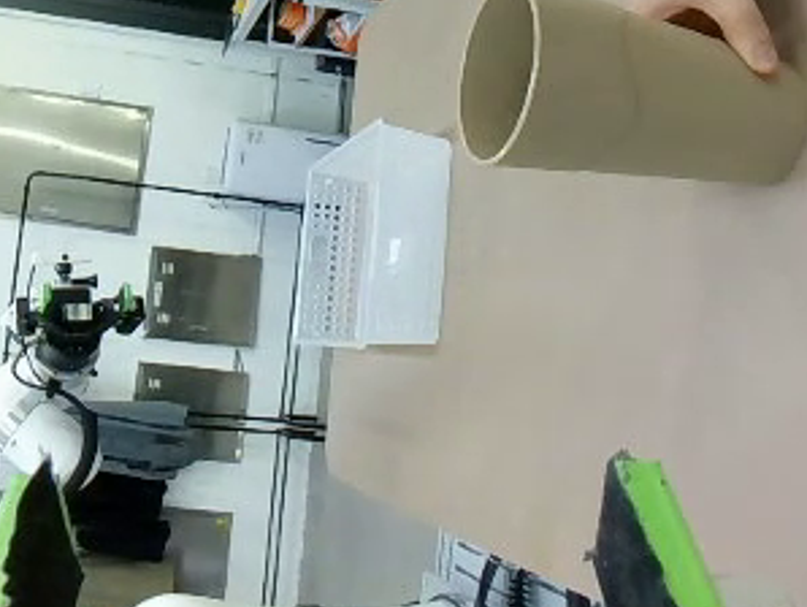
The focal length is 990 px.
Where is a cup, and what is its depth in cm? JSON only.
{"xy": [626, 79], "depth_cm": 40.5}
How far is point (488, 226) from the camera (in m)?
0.804
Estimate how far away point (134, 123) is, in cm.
421.4
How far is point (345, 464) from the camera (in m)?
1.109
